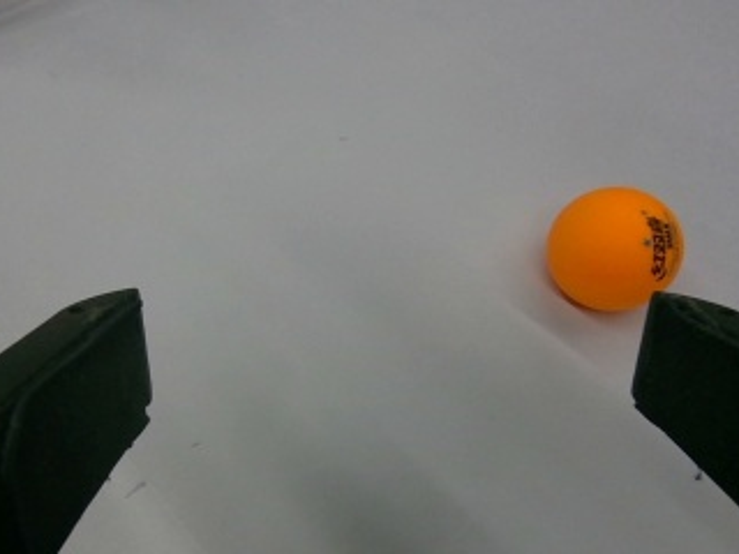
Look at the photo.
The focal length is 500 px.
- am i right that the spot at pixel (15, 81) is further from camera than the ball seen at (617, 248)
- Yep
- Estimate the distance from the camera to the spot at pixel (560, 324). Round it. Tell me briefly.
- Depth: 17cm.
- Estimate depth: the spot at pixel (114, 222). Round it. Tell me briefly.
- Somewhere near 19cm.
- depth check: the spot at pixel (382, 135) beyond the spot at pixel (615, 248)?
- Yep
